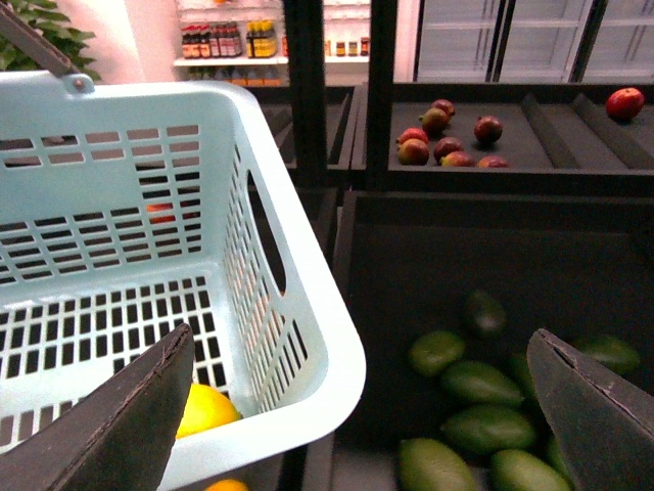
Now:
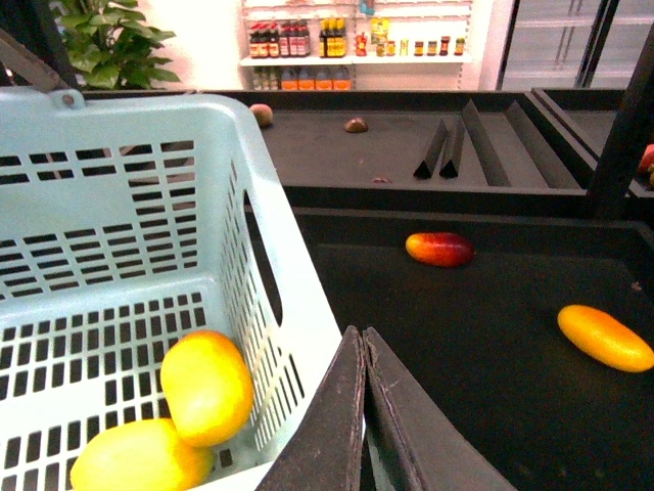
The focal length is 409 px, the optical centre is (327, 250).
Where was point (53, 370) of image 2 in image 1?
[63, 349]
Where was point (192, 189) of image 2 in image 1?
[197, 174]
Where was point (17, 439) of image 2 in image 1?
[30, 412]
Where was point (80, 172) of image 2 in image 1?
[89, 155]
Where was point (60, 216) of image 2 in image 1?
[70, 199]
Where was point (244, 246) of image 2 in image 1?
[248, 225]
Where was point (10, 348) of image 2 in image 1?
[21, 328]
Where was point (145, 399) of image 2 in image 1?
hidden
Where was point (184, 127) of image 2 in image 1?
[189, 111]
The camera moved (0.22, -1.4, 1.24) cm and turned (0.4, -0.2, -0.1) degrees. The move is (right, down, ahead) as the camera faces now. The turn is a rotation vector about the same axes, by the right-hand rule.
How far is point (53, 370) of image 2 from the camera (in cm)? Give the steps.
Same point in image 1: (63, 349)
Lens distortion: small
Without the rotation = (63, 349) rotated by (-0.4, 0.2, 0.1) degrees = (64, 351)
Disparity in y = 351 - 370 = -19 px
Pixels from centre = 351 - 250 = 101 px
Depth = (focal length * move down - pixels from centre * move ahead) / disparity = (409 * (-1.4) - 101 * 1.24) / (-19) = (-572.6 - 125.24) / (-19) = -697.84 / (-19) = 36.7 cm
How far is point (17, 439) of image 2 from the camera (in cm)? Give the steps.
Same point in image 1: (30, 412)
Lens distortion: small
Without the rotation = (30, 412) rotated by (-0.4, 0.2, 0.1) degrees = (31, 414)
Disparity in y = 414 - 439 = -25 px
Pixels from centre = 414 - 250 = 164 px
Depth = (focal length * move down - pixels from centre * move ahead) / disparity = (409 * (-1.4) - 164 * 1.24) / (-25) = (-572.6 - 203.36) / (-25) = -775.96 / (-25) = 31.0 cm
